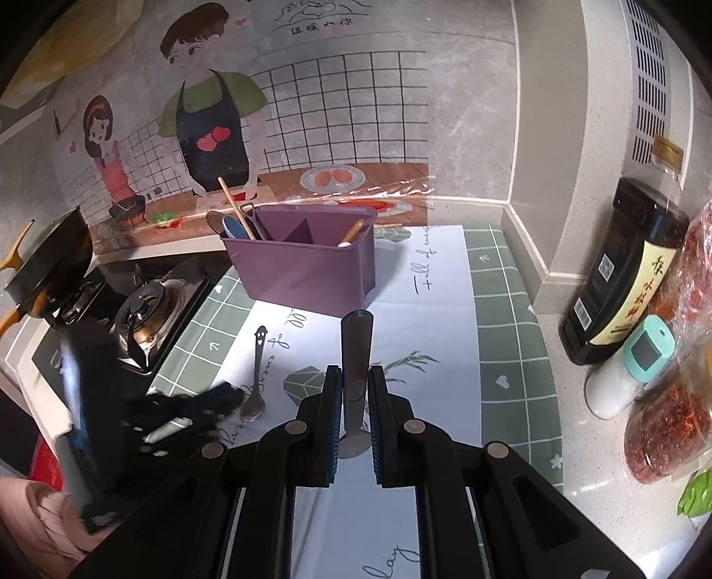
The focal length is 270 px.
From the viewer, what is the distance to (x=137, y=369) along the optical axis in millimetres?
296

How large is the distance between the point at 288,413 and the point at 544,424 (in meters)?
0.256

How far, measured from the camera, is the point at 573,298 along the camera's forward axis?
0.272m

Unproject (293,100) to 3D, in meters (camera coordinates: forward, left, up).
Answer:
(0.346, 0.101, 0.327)

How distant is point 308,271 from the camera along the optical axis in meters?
0.302

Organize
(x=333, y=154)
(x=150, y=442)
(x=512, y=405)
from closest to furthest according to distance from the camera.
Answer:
1. (x=150, y=442)
2. (x=512, y=405)
3. (x=333, y=154)

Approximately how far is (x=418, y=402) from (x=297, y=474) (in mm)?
210

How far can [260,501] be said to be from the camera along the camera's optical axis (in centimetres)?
4.6

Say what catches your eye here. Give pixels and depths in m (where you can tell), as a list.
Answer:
- holder (303,271): 0.305 m
- green-and-white printed mat (503,321): 0.293 m
- dark-handled spoon (357,342): 0.112 m
- gas burner (146,312): 0.353 m
- soy sauce bottle (624,285)

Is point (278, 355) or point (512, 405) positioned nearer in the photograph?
point (512, 405)

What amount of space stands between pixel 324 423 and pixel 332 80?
0.448 meters

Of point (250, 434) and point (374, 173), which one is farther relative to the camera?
point (374, 173)

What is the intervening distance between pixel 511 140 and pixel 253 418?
52.7cm

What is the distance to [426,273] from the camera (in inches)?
14.87

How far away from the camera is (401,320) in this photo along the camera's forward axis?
0.326 m

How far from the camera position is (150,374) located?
0.959 feet

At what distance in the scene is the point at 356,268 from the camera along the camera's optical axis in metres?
0.286

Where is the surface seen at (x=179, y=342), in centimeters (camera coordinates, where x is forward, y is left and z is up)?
(31.6, 24.0, -5.4)
